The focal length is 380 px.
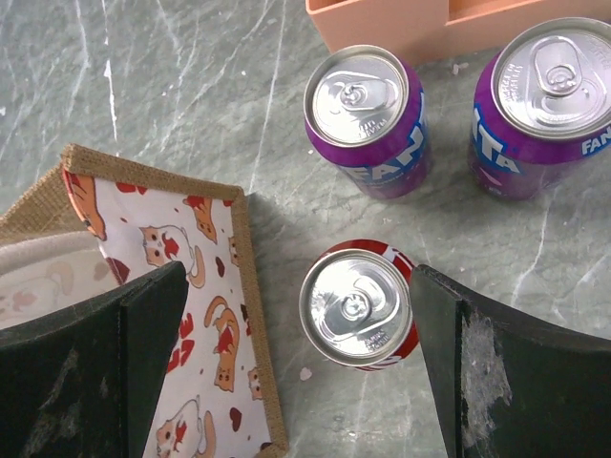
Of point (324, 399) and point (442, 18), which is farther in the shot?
point (324, 399)

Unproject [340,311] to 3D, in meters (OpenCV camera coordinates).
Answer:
(0.013, 0.040, 0.177)

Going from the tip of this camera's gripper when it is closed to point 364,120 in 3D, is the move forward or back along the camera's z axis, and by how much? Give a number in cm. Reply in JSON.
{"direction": "forward", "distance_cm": 3.6}

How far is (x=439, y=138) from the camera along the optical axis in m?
0.28

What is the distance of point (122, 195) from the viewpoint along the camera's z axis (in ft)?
0.68

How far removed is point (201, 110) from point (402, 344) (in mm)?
297

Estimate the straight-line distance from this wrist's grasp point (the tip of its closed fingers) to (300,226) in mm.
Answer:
165

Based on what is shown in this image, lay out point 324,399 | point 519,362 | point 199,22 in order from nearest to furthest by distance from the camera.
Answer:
point 519,362 → point 324,399 → point 199,22

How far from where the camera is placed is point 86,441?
8.7 centimetres

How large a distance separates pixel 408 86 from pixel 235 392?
8.88 inches

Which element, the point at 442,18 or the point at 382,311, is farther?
the point at 442,18

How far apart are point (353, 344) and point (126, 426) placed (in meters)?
0.10

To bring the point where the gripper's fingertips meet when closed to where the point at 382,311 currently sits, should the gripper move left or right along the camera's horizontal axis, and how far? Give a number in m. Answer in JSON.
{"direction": "right", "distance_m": 0.035}

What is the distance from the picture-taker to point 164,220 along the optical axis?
0.23 metres

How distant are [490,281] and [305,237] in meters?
0.14

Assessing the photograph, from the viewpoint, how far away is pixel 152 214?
22.3cm

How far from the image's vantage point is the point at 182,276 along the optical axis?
0.482ft

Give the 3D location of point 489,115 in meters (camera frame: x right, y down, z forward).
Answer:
(0.081, -0.051, 0.171)

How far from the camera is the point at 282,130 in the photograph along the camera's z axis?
1.084 ft

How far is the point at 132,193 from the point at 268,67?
19.2cm

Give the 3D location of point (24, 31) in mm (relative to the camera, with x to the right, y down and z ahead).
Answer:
(-370, -251, 477)

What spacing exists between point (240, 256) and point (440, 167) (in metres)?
0.17

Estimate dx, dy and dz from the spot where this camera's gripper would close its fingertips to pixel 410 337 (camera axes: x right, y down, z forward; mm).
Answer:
(47, 33, 18)

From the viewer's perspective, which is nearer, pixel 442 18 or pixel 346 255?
pixel 346 255

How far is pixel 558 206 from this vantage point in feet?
0.82

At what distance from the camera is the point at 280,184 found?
32.4 centimetres

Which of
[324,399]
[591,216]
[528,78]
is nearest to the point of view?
[528,78]
